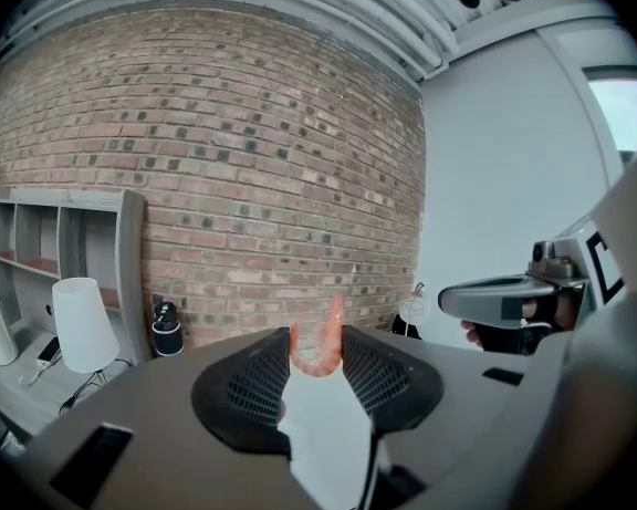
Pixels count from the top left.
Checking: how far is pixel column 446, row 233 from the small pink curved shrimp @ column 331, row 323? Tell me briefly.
Just about 42.8 inches.
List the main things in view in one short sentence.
A shrimp in a black gripper, a white lamp, a grey shelf unit, a cup of dark items, a desk, a brick wall and a hand holding a device are in view.
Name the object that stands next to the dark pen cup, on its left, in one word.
Lamp
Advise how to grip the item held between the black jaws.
Gently, without squeezing hard
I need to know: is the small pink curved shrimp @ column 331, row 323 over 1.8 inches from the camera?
Yes.
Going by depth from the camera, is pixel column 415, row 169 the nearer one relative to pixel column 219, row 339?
No.
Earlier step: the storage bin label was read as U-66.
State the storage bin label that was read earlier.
U-66
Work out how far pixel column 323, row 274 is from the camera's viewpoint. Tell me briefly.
Around 27.8 inches.
